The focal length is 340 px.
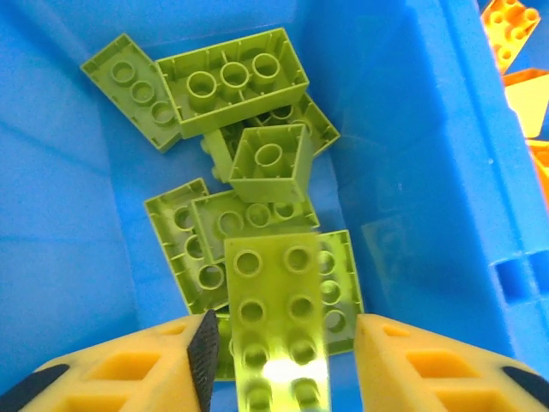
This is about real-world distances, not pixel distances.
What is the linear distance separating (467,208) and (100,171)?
17.2 centimetres

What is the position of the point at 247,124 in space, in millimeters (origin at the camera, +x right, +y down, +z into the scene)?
(-16, -43, 174)

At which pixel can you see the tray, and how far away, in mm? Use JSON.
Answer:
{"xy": [412, 172], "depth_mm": 117}

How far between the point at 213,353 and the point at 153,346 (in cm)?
2.6

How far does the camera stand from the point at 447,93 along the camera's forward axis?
94 mm

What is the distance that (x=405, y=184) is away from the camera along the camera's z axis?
124 millimetres

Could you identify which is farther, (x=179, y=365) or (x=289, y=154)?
(x=289, y=154)

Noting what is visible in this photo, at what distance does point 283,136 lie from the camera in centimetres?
15.9

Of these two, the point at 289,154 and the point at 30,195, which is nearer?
the point at 30,195

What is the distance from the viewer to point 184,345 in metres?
0.072

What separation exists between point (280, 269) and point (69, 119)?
136 millimetres

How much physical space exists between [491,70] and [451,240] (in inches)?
2.00

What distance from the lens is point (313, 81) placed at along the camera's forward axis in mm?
193

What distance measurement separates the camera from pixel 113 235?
0.583 feet

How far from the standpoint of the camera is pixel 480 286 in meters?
0.095

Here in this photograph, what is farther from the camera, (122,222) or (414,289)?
(122,222)

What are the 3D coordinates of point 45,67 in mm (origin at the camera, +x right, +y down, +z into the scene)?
(-103, -61, 146)

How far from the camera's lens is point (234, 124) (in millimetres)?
170
